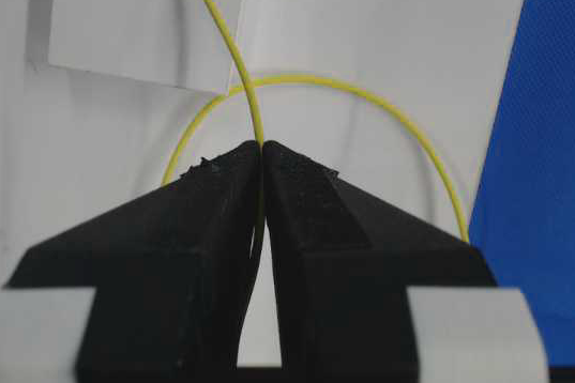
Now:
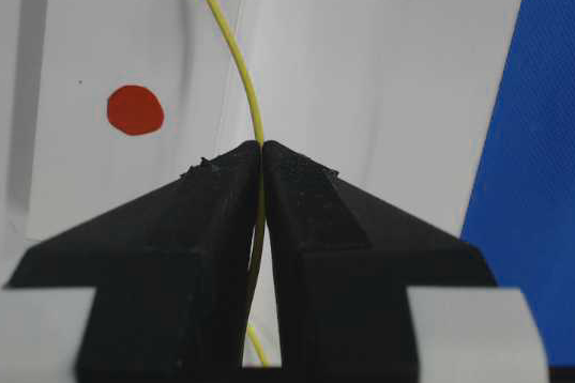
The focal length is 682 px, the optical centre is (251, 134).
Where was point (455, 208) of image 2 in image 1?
[498, 40]
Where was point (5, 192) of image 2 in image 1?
[25, 25]
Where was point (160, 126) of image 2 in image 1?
out of view
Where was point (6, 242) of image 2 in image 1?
[26, 81]
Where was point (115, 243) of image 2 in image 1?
on the gripper
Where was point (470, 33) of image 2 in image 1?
out of view
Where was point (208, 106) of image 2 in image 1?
out of view
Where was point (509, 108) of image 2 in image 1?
out of view
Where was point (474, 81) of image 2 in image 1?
out of view
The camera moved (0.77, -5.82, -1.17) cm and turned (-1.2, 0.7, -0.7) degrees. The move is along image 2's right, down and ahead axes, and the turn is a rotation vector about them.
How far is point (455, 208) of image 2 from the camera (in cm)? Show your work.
In image 1: (498, 40)
Lens distortion: small
With the camera's turn undone = (498, 40) rotated by (1.2, -0.7, 0.7) degrees = (491, 29)
Parallax in y = 29 - 208 = -179 px
Pixels from centre = 29 - 134 = -105 px
Depth = (focal length * move down - pixels from centre * move ahead) / parallax = (682 * (-5.82) - (-105) * (-1.17)) / (-179) = (-3969.24 - 122.85) / (-179) = -4092.09 / (-179) = 22.9 cm
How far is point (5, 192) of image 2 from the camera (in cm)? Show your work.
In image 1: (25, 25)
Lens distortion: small
With the camera's turn undone = (25, 25) rotated by (1.2, -0.7, 0.7) degrees = (16, 7)
Parallax in y = 7 - 192 = -185 px
Pixels from centre = 7 - 134 = -127 px
Depth = (focal length * move down - pixels from centre * move ahead) / parallax = (682 * (-5.82) - (-127) * (-1.17)) / (-185) = (-3969.24 - 148.59) / (-185) = -4117.83 / (-185) = 22.3 cm
